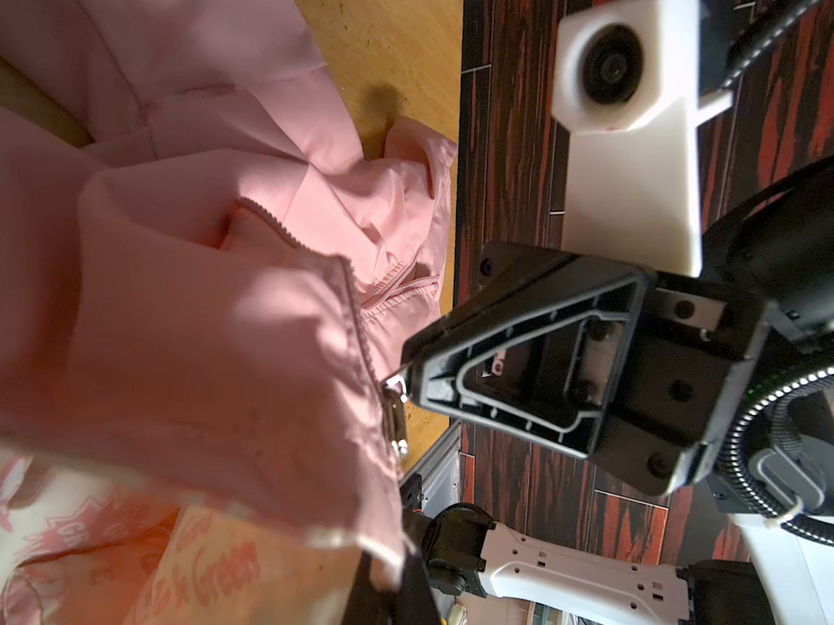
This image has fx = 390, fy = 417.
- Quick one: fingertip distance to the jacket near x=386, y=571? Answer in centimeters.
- 2.0 centimeters.
